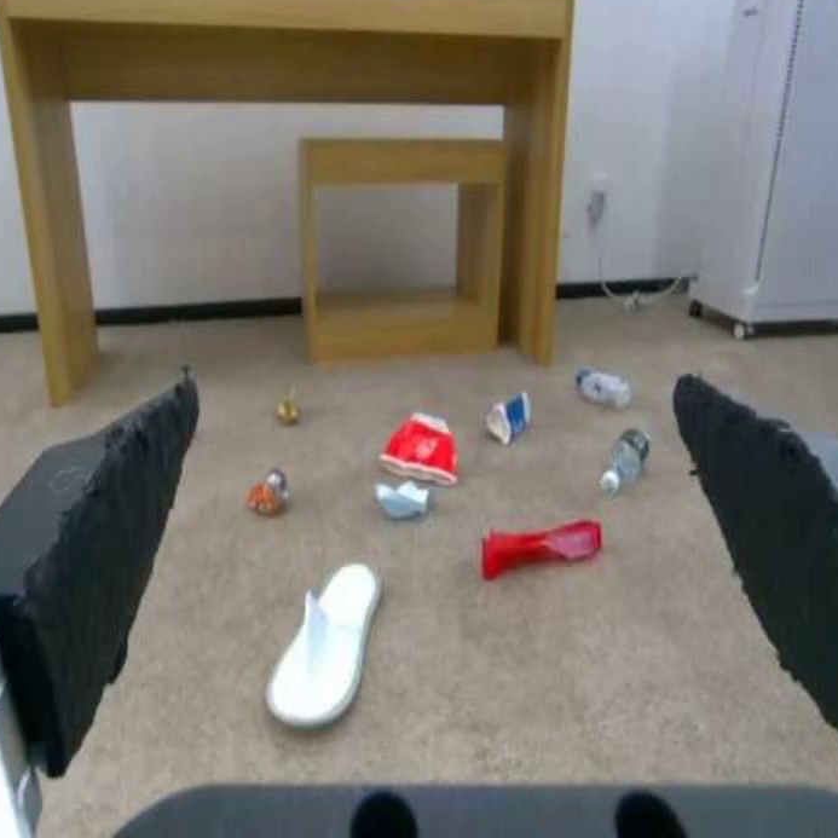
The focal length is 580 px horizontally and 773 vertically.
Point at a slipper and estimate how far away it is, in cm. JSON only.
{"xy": [328, 646], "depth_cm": 73.7}
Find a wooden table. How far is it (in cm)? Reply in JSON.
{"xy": [282, 67], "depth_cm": 168.1}
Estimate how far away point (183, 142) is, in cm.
192.5
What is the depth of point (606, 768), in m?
0.64
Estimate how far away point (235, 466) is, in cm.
119.9
